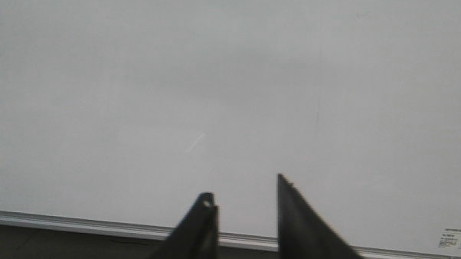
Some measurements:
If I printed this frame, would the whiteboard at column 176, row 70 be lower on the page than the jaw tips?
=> no
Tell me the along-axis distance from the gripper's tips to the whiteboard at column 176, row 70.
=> roughly 0.233 metres
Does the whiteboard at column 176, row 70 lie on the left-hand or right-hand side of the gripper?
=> left
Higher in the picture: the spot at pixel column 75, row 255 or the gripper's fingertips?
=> the gripper's fingertips
